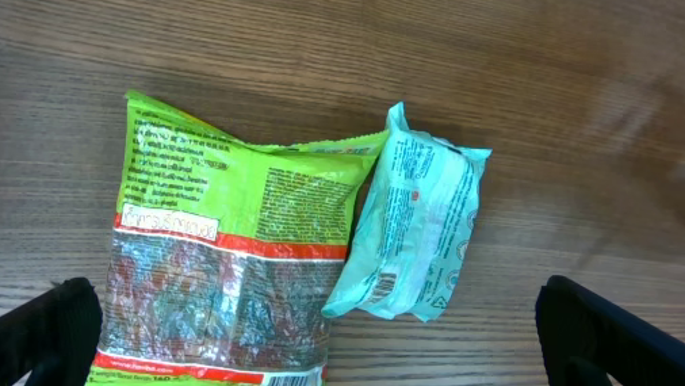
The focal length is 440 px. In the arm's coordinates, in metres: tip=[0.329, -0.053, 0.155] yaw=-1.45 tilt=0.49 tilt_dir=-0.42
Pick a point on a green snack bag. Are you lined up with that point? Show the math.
Green snack bag: pixel (233, 213)
Where the gripper would land: (248, 201)
Offset right in the picture ≈ -0.008 m
Offset up in the picture ≈ -0.006 m
Picture right, in the arm's axes = (cos(yaw), sin(yaw)) = (cos(-1.45), sin(-1.45)) = (0.121, -0.993)
Picture up, in the arm's axes = (-sin(yaw), cos(yaw)) = (0.993, 0.121)
Move = offset right * picture right + offset up * picture up = -0.008 * (0.121, -0.993) + (-0.006) * (0.993, 0.121) = (-0.007, 0.007) m
New position = tip + move = (0.329, -0.053) + (-0.007, 0.007) = (0.322, -0.046) m
Distance to move = sqrt((-0.007)^2 + 0.007^2) = 0.010 m
Lined up (within 0.02 m)? 0.010 < 0.02, so yes
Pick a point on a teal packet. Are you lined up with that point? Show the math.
Teal packet: pixel (414, 230)
Where the gripper would land: (248, 201)
Offset right in the picture ≈ 0.093 m
Offset up in the picture ≈ -0.019 m
Picture right, in the arm's axes = (cos(yaw), sin(yaw)) = (cos(-1.45), sin(-1.45)) = (0.121, -0.993)
Picture up, in the arm's axes = (-sin(yaw), cos(yaw)) = (0.993, 0.121)
Move = offset right * picture right + offset up * picture up = 0.093 * (0.121, -0.993) + (-0.019) * (0.993, 0.121) = (-0.008, -0.095) m
New position = tip + move = (0.329, -0.053) + (-0.008, -0.095) = (0.321, -0.148) m
Distance to move = sqrt((-0.008)^2 + (-0.095)^2) = 0.095 m
Lined up (within 0.02 m)? 0.095 >= 0.02, so no
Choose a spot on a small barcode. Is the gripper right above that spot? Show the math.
Small barcode: pixel (387, 279)
Where the gripper would land: (248, 201)
Offset right in the picture ≈ 0.077 m
Offset up in the picture ≈ -0.046 m
Picture right, in the arm's axes = (cos(yaw), sin(yaw)) = (cos(-1.45), sin(-1.45)) = (0.121, -0.993)
Picture up, in the arm's axes = (-sin(yaw), cos(yaw)) = (0.993, 0.121)
Move = offset right * picture right + offset up * picture up = 0.077 * (0.121, -0.993) + (-0.046) * (0.993, 0.121) = (-0.036, -0.082) m
New position = tip + move = (0.329, -0.053) + (-0.036, -0.082) = (0.293, -0.135) m
Distance to move = sqrt((-0.036)^2 + (-0.082)^2) = 0.090 m
Lined up (within 0.02 m)? 0.090 >= 0.02, so no
